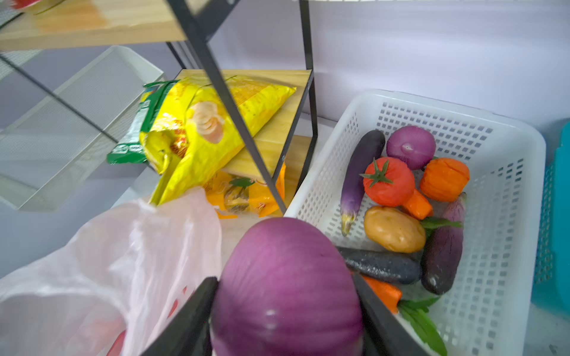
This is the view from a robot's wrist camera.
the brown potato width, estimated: 58 mm
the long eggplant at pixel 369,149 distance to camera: 380 mm
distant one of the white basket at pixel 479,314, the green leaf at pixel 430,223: the green leaf
